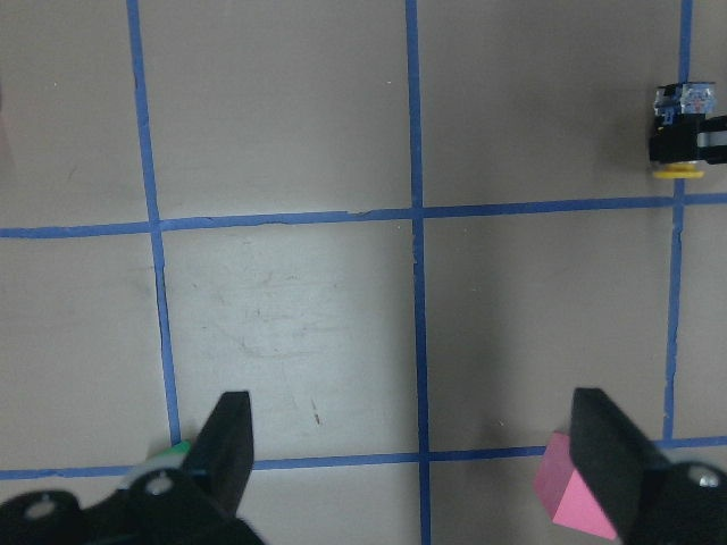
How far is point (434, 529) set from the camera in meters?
0.53

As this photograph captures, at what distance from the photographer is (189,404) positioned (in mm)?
509

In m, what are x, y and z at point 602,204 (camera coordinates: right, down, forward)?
(0.210, -0.060, 0.485)

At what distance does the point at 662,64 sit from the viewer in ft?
1.53

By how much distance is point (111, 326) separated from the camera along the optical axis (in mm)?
495

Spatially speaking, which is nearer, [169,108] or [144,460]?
[169,108]

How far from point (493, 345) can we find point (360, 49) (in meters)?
0.29

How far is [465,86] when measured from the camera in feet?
1.53

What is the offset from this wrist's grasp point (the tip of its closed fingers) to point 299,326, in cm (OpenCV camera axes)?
(-8.0, 1.4, 33.9)

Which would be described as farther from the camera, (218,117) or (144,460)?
(144,460)

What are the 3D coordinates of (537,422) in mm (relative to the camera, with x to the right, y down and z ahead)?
(160, 148, 517)

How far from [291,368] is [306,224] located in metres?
0.14

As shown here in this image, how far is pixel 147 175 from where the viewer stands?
0.47m

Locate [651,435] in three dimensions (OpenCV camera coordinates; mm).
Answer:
(274, 162, 521)

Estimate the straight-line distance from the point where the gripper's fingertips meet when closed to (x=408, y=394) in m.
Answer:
0.36

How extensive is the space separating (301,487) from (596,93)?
18.14 inches

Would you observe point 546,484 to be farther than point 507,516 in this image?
No

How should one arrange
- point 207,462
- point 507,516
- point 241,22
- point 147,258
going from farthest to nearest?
point 507,516 > point 147,258 > point 241,22 > point 207,462

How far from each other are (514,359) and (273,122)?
0.31m

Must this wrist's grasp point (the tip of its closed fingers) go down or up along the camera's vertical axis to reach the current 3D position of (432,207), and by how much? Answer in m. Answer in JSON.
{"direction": "up", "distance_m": 0.096}

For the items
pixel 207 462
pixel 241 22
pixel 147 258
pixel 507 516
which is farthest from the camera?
pixel 507 516

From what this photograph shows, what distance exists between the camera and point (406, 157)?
47.6 cm

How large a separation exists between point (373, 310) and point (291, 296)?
0.08 meters

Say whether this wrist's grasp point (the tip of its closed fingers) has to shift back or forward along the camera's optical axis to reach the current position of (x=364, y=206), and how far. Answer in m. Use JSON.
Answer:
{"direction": "forward", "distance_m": 0.323}

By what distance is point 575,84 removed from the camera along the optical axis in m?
0.47

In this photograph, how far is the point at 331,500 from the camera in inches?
20.70

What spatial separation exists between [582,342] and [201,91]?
41.7 centimetres
